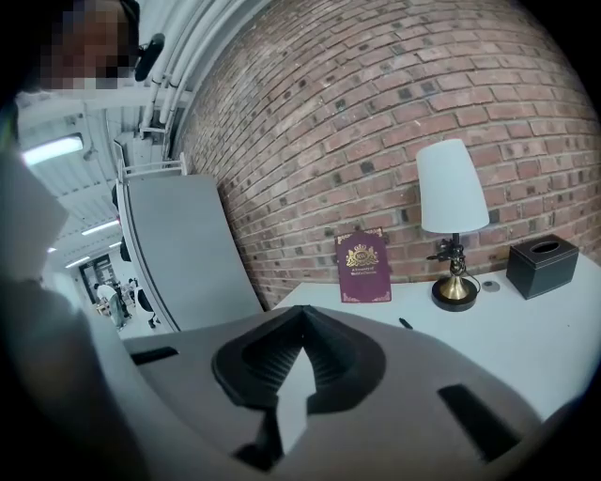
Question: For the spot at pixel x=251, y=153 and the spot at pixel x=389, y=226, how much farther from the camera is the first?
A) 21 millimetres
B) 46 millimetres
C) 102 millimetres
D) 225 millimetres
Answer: D

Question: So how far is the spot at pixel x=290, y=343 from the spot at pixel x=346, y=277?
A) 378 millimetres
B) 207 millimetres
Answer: A

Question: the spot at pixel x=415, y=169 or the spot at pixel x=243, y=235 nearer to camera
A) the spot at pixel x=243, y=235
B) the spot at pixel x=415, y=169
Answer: B

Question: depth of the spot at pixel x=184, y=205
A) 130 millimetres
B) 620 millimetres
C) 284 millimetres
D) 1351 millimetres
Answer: B

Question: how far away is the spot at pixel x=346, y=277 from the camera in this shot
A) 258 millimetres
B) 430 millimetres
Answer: B

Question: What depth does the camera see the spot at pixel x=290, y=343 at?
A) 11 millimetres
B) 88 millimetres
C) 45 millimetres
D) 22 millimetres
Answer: B

